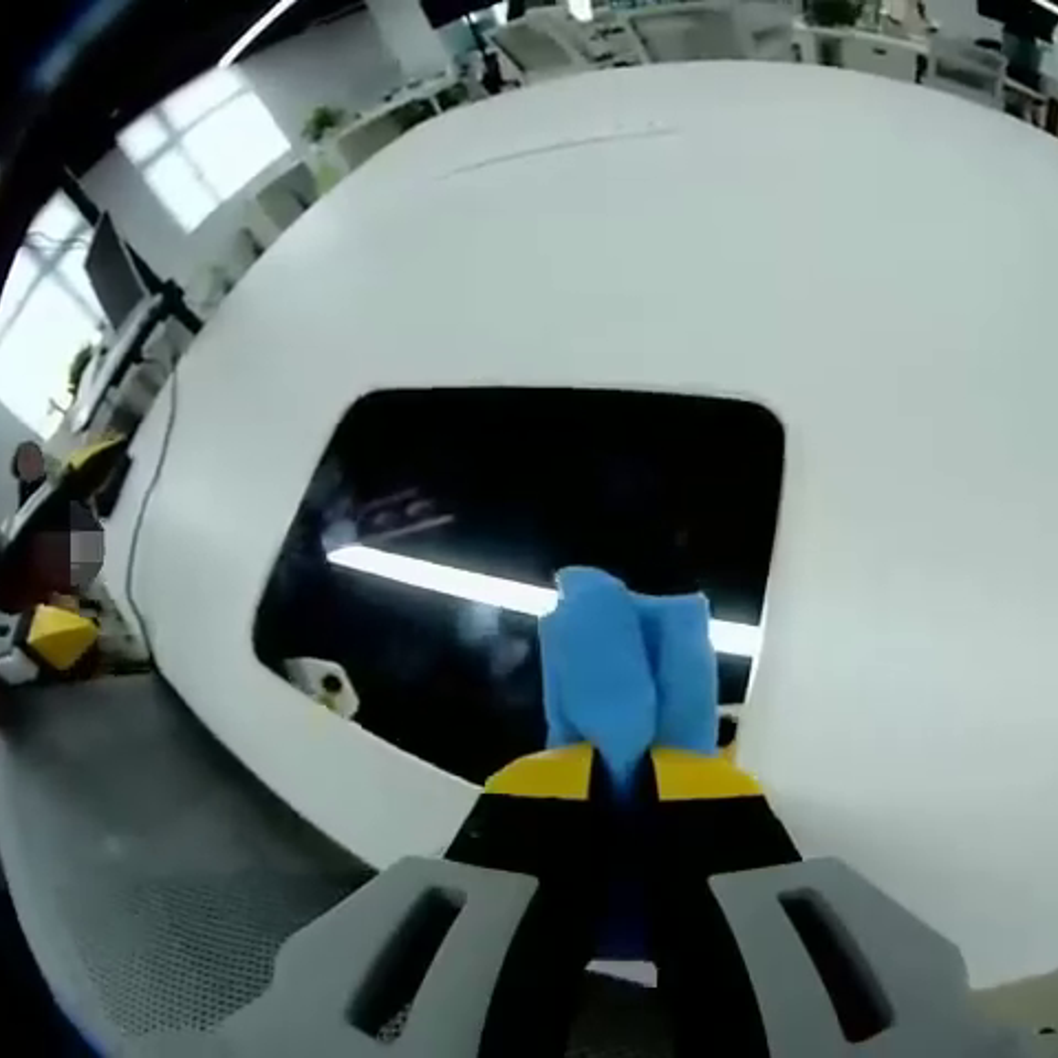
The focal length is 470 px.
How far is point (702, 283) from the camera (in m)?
0.21
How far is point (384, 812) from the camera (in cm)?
14.0
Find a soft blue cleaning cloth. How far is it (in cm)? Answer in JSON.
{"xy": [629, 660], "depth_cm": 10.8}
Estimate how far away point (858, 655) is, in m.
0.13
